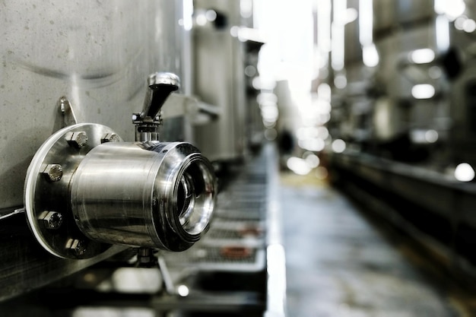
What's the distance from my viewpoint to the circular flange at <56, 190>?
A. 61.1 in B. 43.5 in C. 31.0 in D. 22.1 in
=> C
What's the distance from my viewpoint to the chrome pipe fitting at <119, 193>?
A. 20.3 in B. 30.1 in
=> B
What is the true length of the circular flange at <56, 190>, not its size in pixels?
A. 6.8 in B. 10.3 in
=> A
